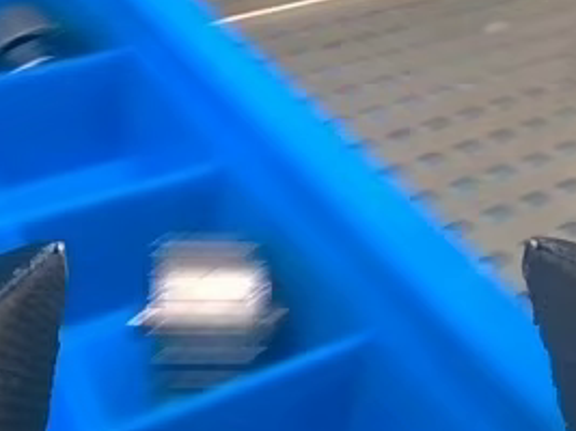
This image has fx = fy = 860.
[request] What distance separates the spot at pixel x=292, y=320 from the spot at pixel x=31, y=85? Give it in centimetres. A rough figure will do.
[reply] Roughly 9 centimetres.
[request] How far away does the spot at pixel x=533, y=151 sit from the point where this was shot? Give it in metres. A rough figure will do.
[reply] I'd say 0.29 metres.
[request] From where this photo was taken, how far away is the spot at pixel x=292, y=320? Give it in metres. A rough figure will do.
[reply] It's 0.18 metres away.
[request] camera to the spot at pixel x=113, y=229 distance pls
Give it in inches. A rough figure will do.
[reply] 7 inches.
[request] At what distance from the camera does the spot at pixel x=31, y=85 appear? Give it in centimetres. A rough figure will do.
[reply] Roughly 21 centimetres from the viewpoint.
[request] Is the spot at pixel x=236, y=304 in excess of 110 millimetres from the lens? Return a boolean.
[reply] true
